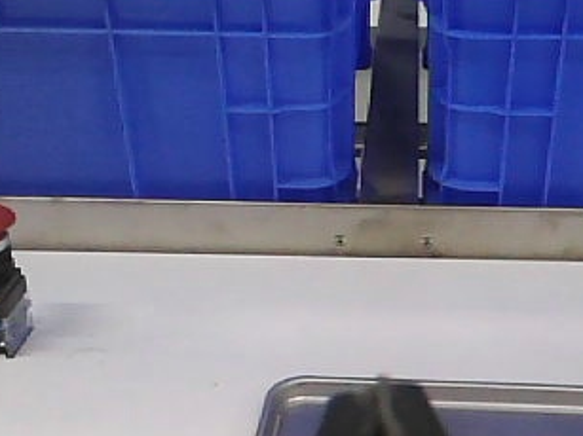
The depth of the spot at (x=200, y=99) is 22.4 inches.
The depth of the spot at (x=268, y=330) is 20.3 inches.
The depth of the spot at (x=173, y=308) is 21.4 inches.
